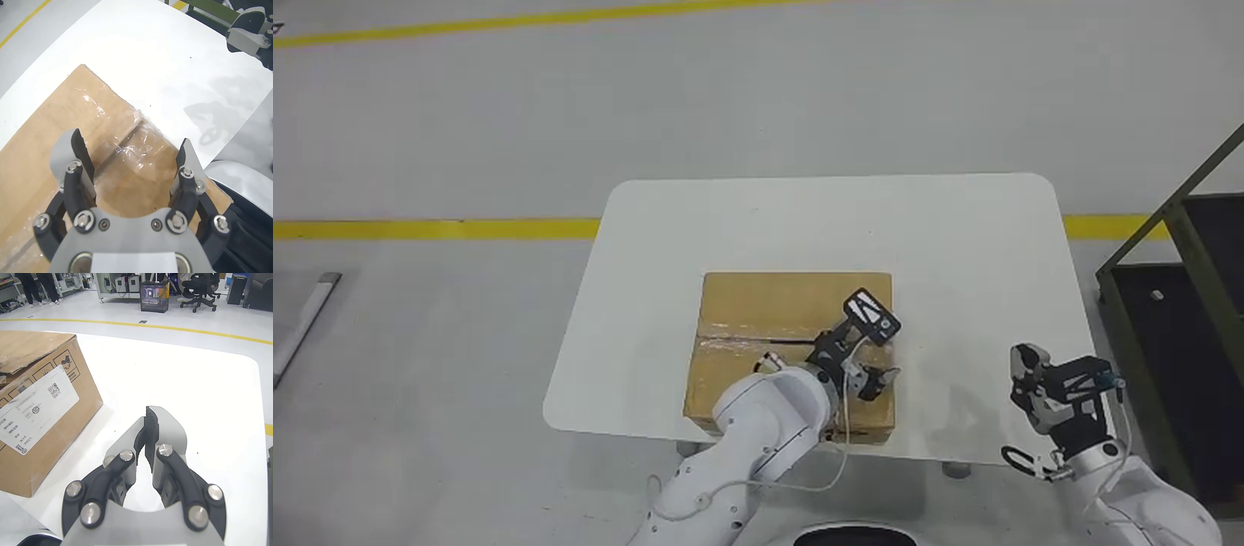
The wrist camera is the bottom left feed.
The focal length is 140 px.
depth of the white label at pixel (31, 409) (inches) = 7
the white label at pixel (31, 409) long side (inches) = 5
